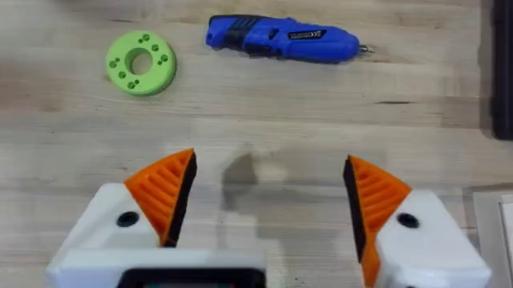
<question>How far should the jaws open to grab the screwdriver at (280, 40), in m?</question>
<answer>0.052 metres</answer>
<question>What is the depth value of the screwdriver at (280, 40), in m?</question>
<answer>0.384 metres</answer>
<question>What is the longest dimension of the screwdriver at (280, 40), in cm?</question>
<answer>23.1 centimetres</answer>
